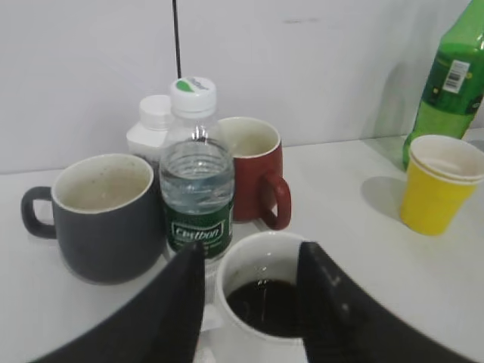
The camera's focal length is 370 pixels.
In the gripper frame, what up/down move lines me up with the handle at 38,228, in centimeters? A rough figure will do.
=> 10 centimeters down
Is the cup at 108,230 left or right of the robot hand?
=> Left
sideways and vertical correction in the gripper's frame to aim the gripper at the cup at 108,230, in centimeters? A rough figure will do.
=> 11 centimeters left, 7 centimeters down
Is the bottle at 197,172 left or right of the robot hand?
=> Left
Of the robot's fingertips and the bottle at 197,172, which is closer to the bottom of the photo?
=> The robot's fingertips
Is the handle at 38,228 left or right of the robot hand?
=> Left
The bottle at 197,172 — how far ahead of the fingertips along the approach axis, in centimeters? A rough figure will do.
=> About 16 centimeters
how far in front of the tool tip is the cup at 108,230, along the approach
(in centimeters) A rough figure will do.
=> About 15 centimeters
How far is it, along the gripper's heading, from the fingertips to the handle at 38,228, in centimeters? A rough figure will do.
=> About 19 centimeters
